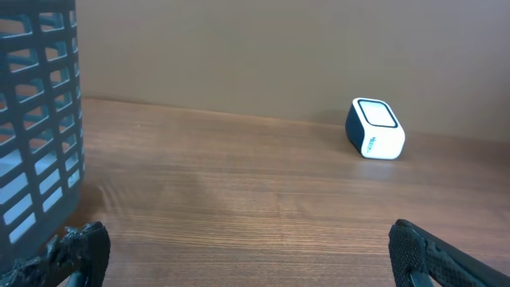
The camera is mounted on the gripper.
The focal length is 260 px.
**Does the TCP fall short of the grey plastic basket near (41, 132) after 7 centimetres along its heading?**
Yes.

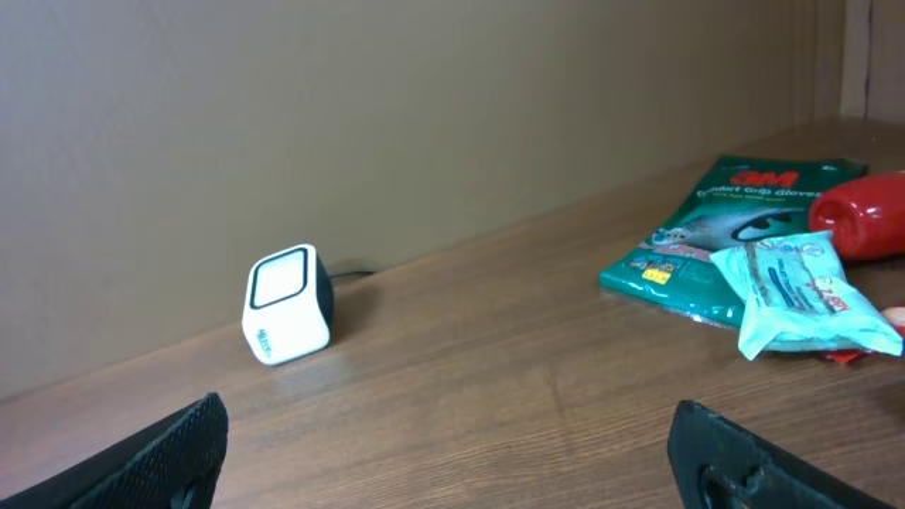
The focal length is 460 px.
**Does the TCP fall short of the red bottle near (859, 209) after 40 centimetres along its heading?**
No.

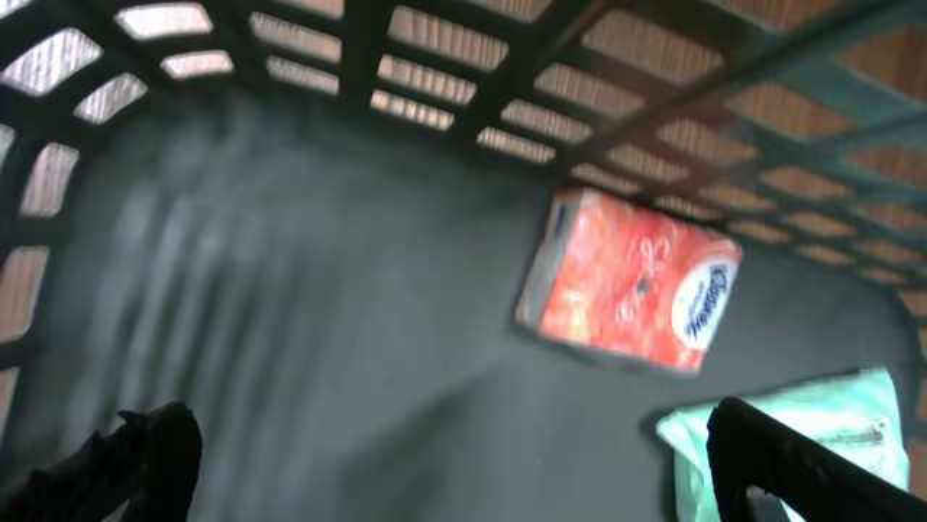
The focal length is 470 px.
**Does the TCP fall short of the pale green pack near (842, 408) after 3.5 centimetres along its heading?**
Yes.

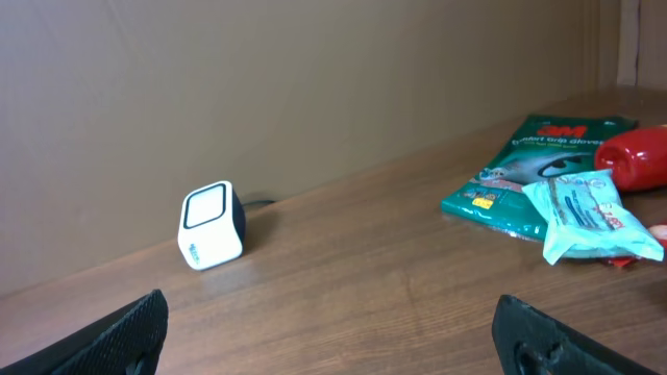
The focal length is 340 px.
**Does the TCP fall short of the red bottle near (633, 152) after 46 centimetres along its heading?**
No.

